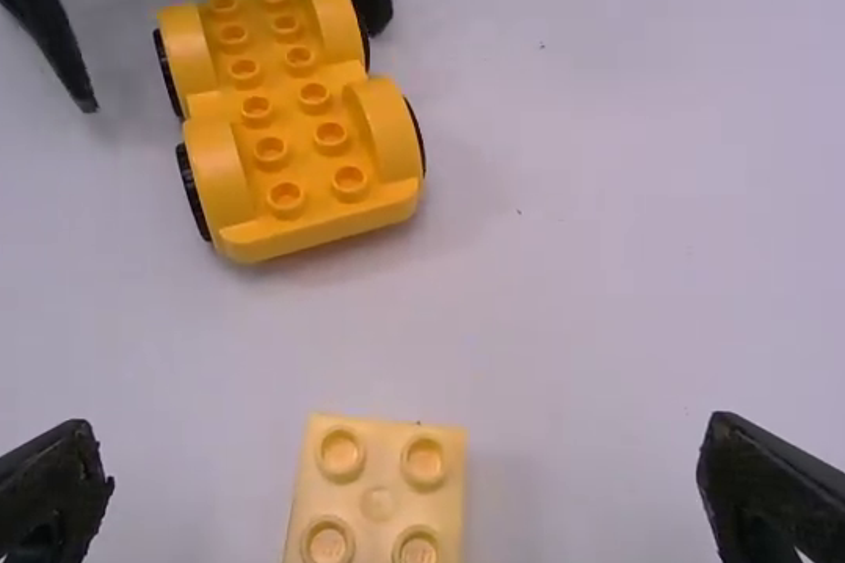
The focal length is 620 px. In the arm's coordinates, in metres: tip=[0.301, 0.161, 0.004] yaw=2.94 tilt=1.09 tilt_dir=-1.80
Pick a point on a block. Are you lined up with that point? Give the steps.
Block: pixel (375, 526)
Where the gripper would land if it went straight down: (395, 489)
Gap right in the image ≈ -0.004 m
Gap up in the image ≈ -0.007 m
Image right, in the arm's axes = (cos(yaw), sin(yaw)) = (cos(2.94), sin(2.94)) = (-0.980, 0.200)
Image up, in the arm's axes = (-sin(yaw), cos(yaw)) = (-0.200, -0.980)
Move = gap right · image right + gap up · image up = -0.004 · (-0.980, 0.200) + (-0.007) · (-0.200, -0.980) = (0.005, 0.006) m
Goal = tip + move = (0.301, 0.161) + (0.005, 0.006) = (0.306, 0.167) m
Distance to move = √(0.005² + 0.006²) = 0.008 m
Lined up (within 0.02 m)? 0.008 < 0.02, so yes
